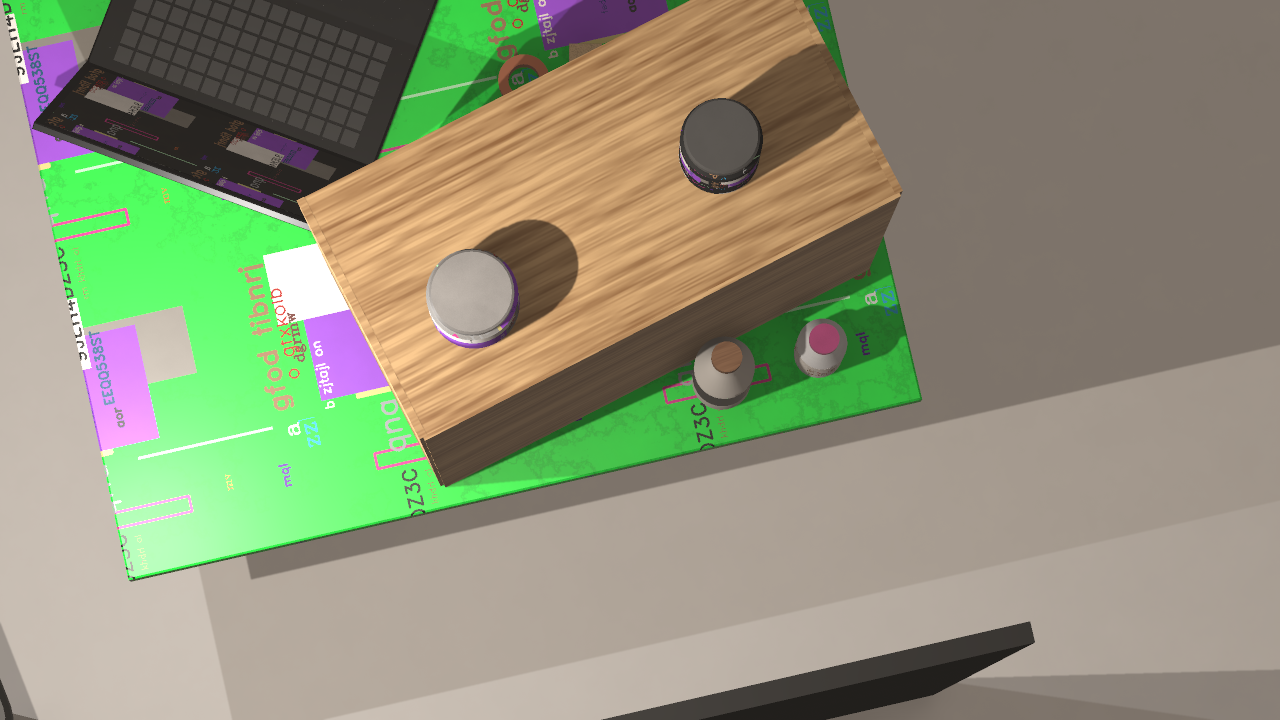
1. Which lies at a shorter distance from the camera: the jar at pixel (720, 145) or the laptop at pixel (243, 92)?
Pretty sure it's the jar.
2. Need to know if the point at (474, 329) is further from the camera than the point at (889, 144).
nope
3. Is the distance from the camera to the point at (267, 4) smaller than the distance from the camera to the point at (20, 123)?
yep
4. Tell me the distance from the viewpoint to the bottle at pixel (820, 348). (in meters)
I'd estimate 4.73 m.
5. The point at (533, 114) is how far from the camera (meters)?
Roughly 4.35 m from the viewpoint.
